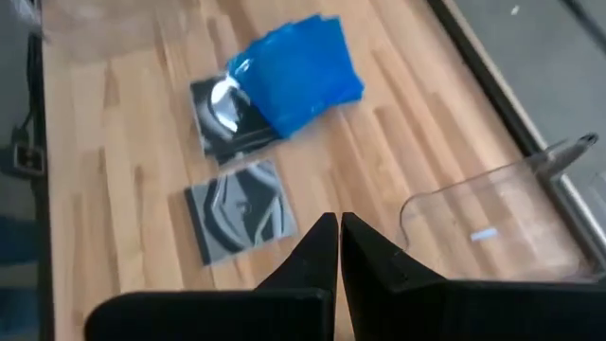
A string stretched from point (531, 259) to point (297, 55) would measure 46 centimetres.
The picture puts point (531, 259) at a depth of 42 centimetres.
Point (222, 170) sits 48 centimetres from the camera.
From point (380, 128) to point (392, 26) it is 21 centimetres.
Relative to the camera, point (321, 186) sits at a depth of 47 centimetres.
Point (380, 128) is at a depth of 50 centimetres.
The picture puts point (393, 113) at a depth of 50 centimetres.
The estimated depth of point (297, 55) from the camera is 50 centimetres.
